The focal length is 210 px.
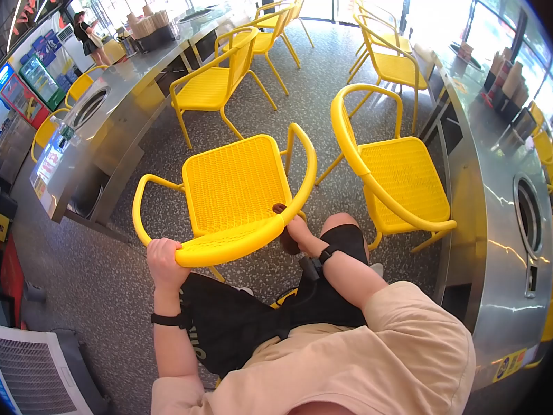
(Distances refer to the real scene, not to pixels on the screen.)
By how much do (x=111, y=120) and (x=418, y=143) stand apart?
1.594 m

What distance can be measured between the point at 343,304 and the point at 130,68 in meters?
2.165

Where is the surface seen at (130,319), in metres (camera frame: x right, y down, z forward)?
(-0.909, 0.732, 0.978)

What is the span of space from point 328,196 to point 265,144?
54.8cm

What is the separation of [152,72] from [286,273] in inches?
54.91

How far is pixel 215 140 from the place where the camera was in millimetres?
1474

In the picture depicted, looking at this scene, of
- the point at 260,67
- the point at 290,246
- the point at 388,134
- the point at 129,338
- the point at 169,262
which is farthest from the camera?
the point at 260,67

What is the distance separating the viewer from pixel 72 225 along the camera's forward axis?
1.318 metres

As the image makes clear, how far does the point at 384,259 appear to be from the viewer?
1.108 meters

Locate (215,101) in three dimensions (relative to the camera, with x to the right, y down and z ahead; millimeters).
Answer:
(-344, -602, 1072)

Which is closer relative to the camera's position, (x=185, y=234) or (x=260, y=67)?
(x=185, y=234)

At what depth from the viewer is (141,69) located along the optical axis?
1.220 metres

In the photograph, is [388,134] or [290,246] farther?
[388,134]

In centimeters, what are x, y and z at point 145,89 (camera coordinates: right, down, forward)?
(-74.8, -67.9, 91.6)

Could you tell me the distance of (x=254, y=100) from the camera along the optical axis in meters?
1.622

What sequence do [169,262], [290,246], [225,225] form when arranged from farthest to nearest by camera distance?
[225,225], [290,246], [169,262]

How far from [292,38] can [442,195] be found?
102.58 inches

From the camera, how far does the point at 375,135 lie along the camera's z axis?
4.660 feet

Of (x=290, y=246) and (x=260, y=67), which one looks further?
(x=260, y=67)

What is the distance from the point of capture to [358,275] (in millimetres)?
435

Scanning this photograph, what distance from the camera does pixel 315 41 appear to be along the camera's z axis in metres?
2.013

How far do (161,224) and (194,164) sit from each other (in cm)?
60.3

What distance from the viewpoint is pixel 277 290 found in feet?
3.469
